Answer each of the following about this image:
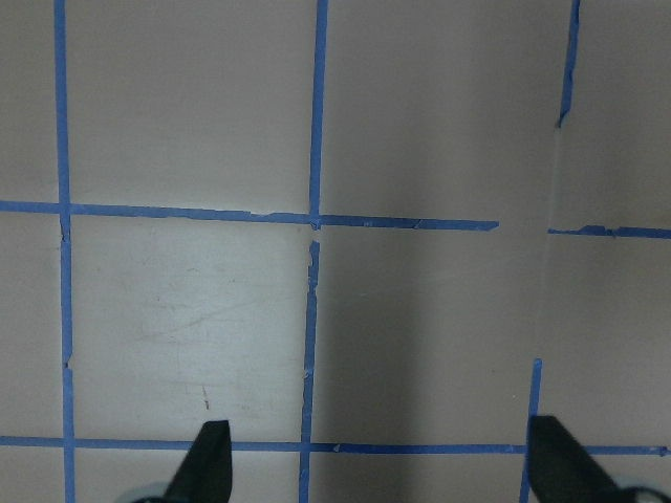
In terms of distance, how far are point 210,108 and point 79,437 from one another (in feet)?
1.178

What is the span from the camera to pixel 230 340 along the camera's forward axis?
49.3 cm

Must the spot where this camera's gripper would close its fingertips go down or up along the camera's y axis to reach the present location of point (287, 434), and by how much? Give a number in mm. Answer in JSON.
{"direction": "down", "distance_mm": 132}

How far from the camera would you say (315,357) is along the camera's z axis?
1.639 feet

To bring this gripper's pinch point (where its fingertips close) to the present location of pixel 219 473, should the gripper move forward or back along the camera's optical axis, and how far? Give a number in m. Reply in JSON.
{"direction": "back", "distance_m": 0.028}

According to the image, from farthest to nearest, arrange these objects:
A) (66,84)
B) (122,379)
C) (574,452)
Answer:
(122,379), (66,84), (574,452)

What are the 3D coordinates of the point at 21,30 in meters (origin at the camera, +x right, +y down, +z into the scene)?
(-0.293, -0.206, 0.446)

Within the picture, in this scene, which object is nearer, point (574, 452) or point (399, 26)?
point (574, 452)

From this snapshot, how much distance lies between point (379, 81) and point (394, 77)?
0.62 inches

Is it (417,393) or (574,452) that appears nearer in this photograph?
(574,452)

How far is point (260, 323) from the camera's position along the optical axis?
1.615 feet

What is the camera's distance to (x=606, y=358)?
1.695 feet

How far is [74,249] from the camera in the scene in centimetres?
47.4

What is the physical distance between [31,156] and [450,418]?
49.2 centimetres

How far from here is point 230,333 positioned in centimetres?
49.2

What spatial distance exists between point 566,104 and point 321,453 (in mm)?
435

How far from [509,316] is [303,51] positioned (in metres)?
0.335

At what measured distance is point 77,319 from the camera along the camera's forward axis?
48.2 cm

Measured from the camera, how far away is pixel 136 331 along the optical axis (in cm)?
48.7

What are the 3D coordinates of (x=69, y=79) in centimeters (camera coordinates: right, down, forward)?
(-25.1, -16.3, 45.4)

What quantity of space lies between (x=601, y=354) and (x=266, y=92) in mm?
438

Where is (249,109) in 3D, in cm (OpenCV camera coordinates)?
(-8.6, -13.8, 46.6)

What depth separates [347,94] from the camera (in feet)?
1.538

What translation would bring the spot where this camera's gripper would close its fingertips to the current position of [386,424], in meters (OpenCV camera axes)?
(0.038, 0.123, 0.353)

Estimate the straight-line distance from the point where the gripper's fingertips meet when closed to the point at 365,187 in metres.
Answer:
0.344

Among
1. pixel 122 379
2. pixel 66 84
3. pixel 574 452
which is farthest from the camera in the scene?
pixel 122 379

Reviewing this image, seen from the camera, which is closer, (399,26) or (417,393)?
(399,26)
